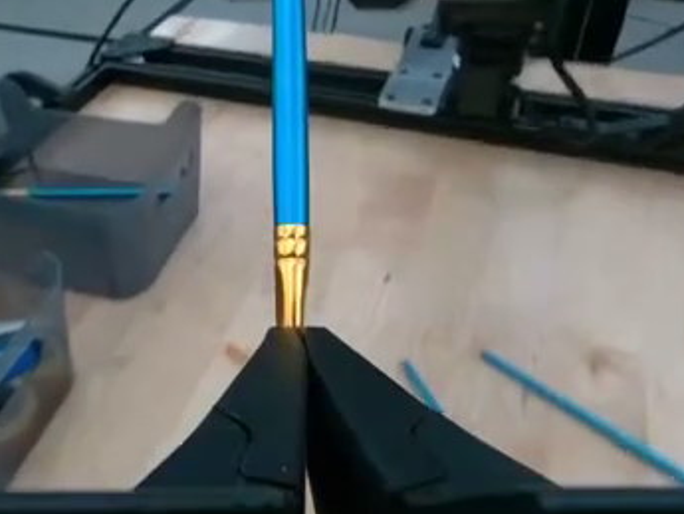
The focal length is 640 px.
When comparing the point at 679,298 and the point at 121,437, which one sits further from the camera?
the point at 679,298

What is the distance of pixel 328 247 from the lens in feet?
1.51

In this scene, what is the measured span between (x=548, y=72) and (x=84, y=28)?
2663 millimetres

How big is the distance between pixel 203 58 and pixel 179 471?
2.095 ft

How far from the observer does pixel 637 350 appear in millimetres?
407

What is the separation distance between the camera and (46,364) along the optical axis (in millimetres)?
319

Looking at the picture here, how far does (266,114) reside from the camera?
1.948 ft

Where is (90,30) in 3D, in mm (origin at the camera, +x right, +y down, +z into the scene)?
(-1145, -1033, 2752)

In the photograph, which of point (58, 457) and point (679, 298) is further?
point (679, 298)

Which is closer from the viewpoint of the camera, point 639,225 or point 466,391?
point 466,391

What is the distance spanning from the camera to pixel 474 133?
1.855ft

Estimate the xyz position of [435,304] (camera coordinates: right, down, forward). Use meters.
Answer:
(0.057, 0.030, 0.425)

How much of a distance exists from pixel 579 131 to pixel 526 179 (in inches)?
2.54

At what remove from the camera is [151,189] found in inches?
15.20

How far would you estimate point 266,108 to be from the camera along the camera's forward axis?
60.4 cm

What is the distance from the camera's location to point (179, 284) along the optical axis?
0.42m

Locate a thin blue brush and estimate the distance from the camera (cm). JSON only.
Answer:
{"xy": [288, 72], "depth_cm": 11.3}

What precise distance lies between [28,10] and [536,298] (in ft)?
10.62
